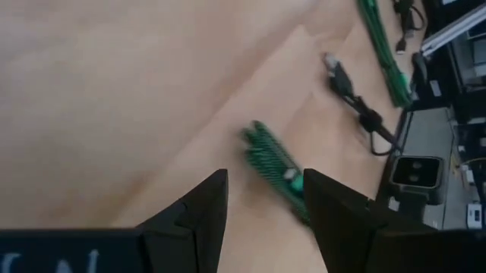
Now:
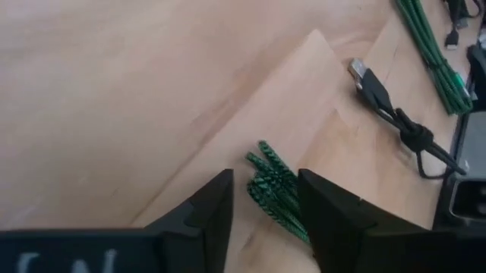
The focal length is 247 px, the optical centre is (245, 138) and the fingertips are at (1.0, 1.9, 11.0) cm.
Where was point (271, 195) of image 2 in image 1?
[265, 160]
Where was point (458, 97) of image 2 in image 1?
[402, 93]
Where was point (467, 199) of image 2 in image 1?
[403, 171]
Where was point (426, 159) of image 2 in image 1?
[376, 139]
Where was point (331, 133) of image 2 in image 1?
[307, 112]
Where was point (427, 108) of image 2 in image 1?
[379, 100]
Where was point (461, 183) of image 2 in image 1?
[400, 159]
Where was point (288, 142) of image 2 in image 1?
[275, 118]
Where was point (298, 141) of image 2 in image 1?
[282, 117]
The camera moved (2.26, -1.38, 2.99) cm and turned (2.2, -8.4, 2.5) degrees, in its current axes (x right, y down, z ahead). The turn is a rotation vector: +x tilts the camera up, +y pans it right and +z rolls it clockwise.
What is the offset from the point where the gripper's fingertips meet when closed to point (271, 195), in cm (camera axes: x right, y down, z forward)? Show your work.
Match in image 1: (265, 160)
Lens distortion: small
Without the rotation = (265, 160) rotated by (-2.2, 8.4, -2.5) degrees = (304, 169)
Disparity in x = 304 − 271 = 33 px
Pixels from centre = 304 − 245 = 59 px
Depth = (focal length × move right − pixels from centre × move ahead) ÷ disparity = (247 × 2.26 − 59 × 2.99) ÷ 33 = (558.22 − 176.41) ÷ 33 = 381.81 ÷ 33 = 11.6 cm
Right of the camera = (x − centre x) × depth ÷ focal length = (271 − 245) × 11.6 ÷ 247 = 1.2 cm
Down from the camera = (y − centre y) × depth ÷ focal length = (195 − 138) × 11.6 ÷ 247 = 2.7 cm
Offset = (right, down, depth) − fingertips = (1.2, 2.7, 11.6) − (1.0, 1.9, 11.0) = (0.2, 0.8, 0.6) cm
If I closed now, would that point be between the fingertips? yes
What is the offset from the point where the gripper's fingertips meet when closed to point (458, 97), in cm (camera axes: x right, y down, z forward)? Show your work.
Match in image 1: (402, 93)
Lens distortion: small
Without the rotation = (402, 93) rotated by (-2.2, 8.4, -2.5) degrees = (455, 90)
Disparity in y = 90 − 97 = -7 px, too small to triangulate
Estimated depth ≈ 25.4 cm
Right of the camera ≈ 22.3 cm
Down from the camera ≈ -4.3 cm
Offset = (right, down, depth) − fingertips = (22.3, -4.3, 25.4) − (1.0, 1.9, 11.0) = (21.3, -6.2, 14.4) cm
If I closed now, would that point be between the fingertips? no
